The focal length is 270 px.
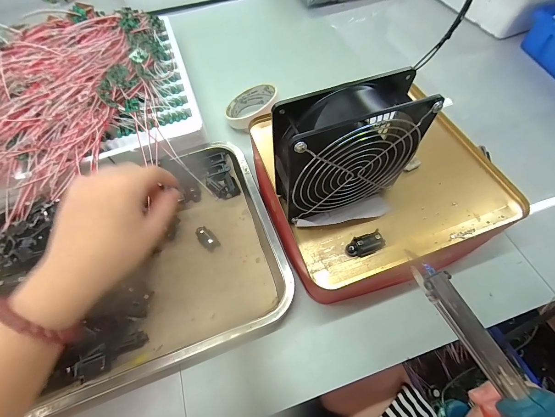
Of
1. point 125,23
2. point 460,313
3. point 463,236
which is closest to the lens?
point 460,313

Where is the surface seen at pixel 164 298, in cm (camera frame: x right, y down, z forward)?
(-12.7, 10.1, 30.1)

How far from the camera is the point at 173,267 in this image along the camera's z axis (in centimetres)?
31.8

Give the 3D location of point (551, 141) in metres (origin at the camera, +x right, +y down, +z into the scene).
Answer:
(0.497, -0.122, 0.486)

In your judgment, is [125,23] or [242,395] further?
[125,23]

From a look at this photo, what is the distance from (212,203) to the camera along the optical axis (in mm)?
363

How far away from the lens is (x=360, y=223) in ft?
0.90

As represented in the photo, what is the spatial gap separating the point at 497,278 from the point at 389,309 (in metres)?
0.14

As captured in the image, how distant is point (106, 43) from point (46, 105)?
167 millimetres

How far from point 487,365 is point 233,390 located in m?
0.23

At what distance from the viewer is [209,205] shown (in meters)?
0.36

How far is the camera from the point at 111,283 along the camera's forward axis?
0.695ft

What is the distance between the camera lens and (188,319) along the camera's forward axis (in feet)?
0.95

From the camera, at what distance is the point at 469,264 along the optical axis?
30.7 cm

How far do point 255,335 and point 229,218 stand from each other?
0.14 meters

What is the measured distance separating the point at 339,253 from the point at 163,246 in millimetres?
212

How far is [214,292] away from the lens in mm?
305

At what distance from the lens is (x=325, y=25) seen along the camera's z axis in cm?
60.2

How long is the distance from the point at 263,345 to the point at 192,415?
91mm

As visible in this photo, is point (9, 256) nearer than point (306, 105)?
No

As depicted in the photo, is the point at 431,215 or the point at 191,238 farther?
the point at 191,238

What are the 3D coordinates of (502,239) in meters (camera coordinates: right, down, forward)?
(0.264, 0.037, 0.313)

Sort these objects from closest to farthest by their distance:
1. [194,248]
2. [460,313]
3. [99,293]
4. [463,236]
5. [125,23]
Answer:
1. [460,313]
2. [99,293]
3. [463,236]
4. [194,248]
5. [125,23]
